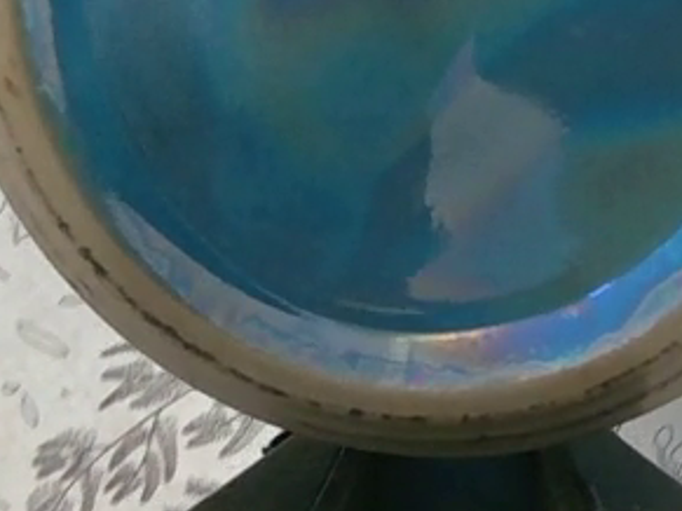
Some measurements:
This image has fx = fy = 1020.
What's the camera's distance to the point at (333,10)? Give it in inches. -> About 3.2 inches.
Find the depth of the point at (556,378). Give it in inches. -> 3.4 inches or so.
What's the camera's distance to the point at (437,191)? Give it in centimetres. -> Estimated at 8.4 centimetres.
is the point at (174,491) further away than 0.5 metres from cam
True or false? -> False
